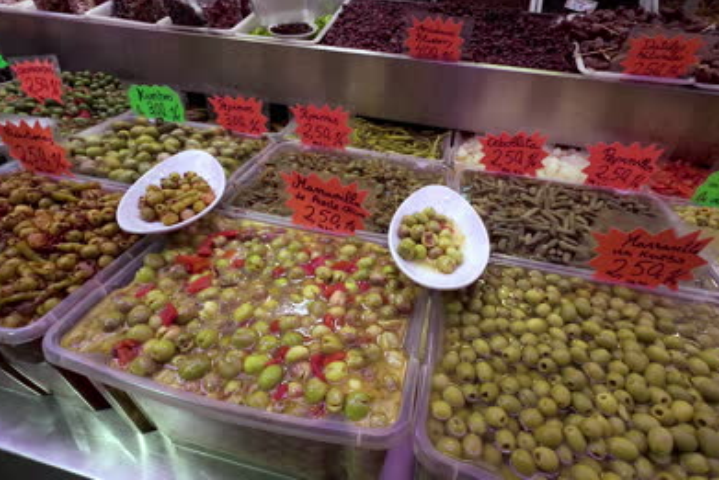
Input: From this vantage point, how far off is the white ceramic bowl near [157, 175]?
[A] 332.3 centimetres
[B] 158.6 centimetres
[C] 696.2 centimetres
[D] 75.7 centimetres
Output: [D] 75.7 centimetres
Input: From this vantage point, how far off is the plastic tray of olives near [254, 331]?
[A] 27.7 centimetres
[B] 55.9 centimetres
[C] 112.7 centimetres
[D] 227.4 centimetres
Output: [B] 55.9 centimetres
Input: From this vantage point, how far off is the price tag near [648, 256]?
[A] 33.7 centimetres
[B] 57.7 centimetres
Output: [B] 57.7 centimetres
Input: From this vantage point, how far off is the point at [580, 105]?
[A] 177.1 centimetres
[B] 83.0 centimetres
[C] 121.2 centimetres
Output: [B] 83.0 centimetres
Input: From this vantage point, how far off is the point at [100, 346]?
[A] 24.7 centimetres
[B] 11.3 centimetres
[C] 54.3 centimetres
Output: [C] 54.3 centimetres
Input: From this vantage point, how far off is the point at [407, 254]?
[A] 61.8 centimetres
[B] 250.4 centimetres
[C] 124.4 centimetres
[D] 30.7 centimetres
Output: [A] 61.8 centimetres
